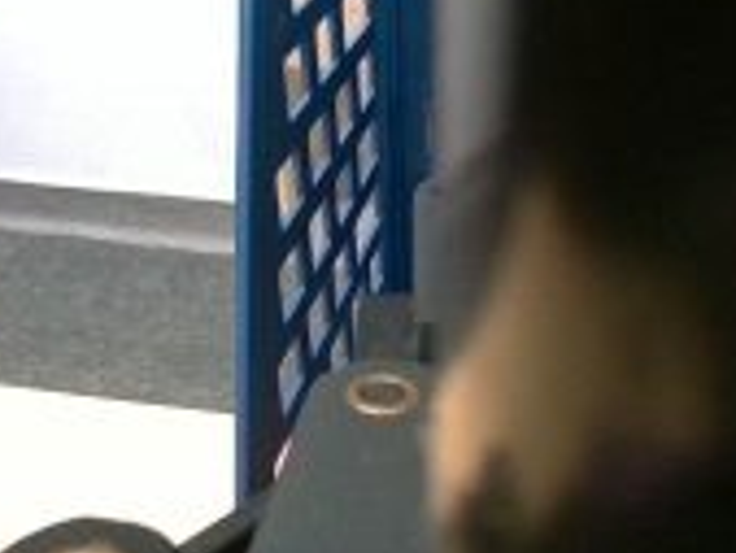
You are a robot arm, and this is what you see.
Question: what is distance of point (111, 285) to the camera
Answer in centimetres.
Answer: ~156.9 centimetres.

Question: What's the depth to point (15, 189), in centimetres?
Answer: ~172.3 centimetres.

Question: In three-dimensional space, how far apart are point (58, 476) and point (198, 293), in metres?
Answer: ~1.133 metres.

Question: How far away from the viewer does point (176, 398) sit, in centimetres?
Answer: ~132.8 centimetres.

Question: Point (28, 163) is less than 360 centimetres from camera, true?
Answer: Yes.

